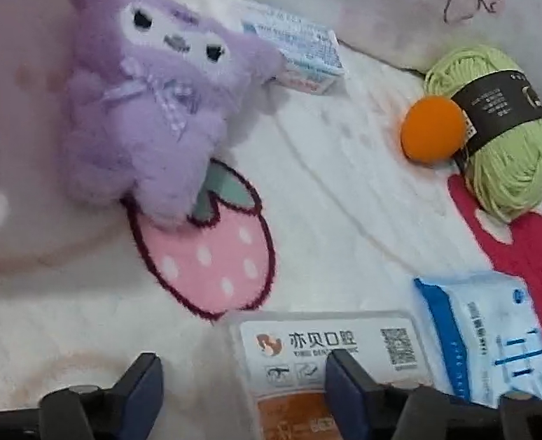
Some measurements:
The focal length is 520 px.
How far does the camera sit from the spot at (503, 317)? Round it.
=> The camera depth at the spot at (503, 317) is 27 cm.
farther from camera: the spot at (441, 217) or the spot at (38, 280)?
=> Between the spot at (441, 217) and the spot at (38, 280), the one lying at greater depth is the spot at (441, 217).
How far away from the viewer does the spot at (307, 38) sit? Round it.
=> From the lens, the spot at (307, 38) is about 30 cm away.
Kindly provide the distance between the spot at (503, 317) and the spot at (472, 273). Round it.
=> Between the spot at (503, 317) and the spot at (472, 273), the distance is 3 cm.
